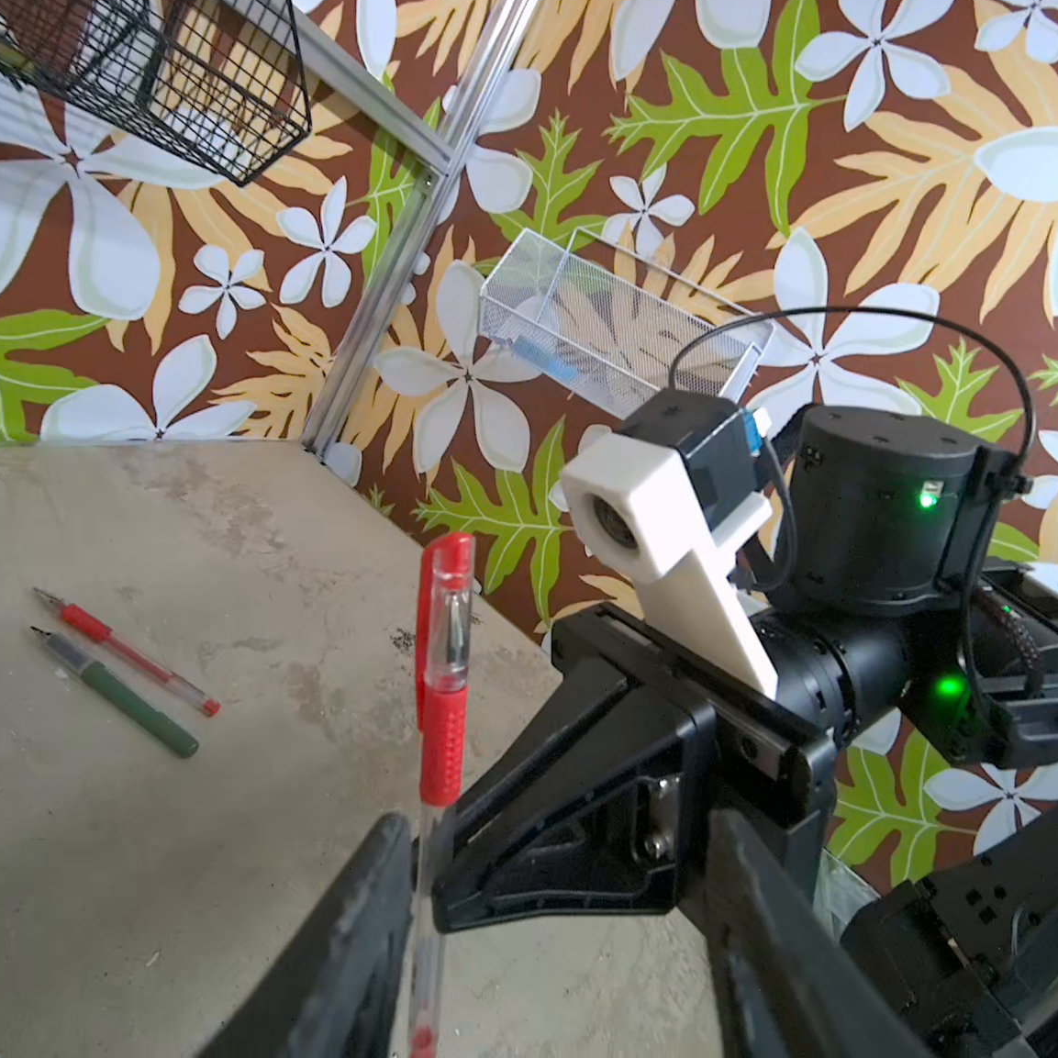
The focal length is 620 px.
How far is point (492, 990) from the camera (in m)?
0.353
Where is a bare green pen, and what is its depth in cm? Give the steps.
Location: (63, 647)
Edge pixels: (35, 627), (194, 754)
Apparent span = sqrt((194 - 35)^2 + (754 - 627)^2) = 203 px
Real span: about 12.3 cm
Distance from the camera = focal length * real span / apparent span = 620 * 12.3 / 203 = 37.6 cm
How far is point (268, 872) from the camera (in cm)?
33.8
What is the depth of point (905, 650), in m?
0.243
